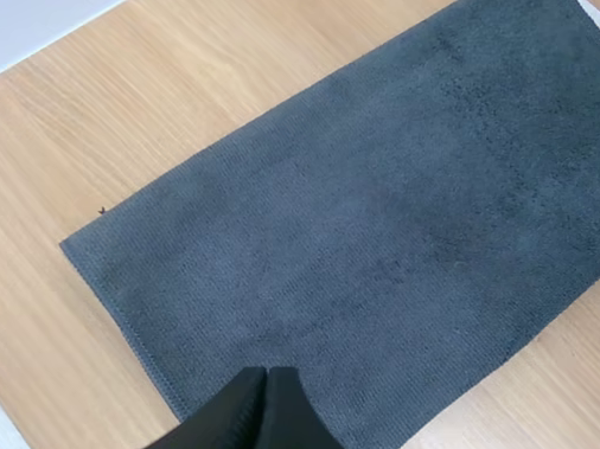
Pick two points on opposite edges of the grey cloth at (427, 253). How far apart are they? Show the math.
Real span ≈ 19.6 cm
Opposite edges: (313, 85), (502, 362)
Span in pixels = √((502 - 313)² + (362 - 85)²) = 335 px
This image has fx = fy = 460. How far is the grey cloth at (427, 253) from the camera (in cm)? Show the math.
Distance from the camera = focal length · real span / span in pixels = 460 · 19.6 / 335 = 26.9 cm
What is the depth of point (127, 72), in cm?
28.4
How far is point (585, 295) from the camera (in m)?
0.263
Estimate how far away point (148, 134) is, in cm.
27.4
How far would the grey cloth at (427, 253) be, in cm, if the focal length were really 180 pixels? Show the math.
Distance from the camera = focal length · real span / span in pixels = 180 · 19.6 / 335 = 10.5 cm
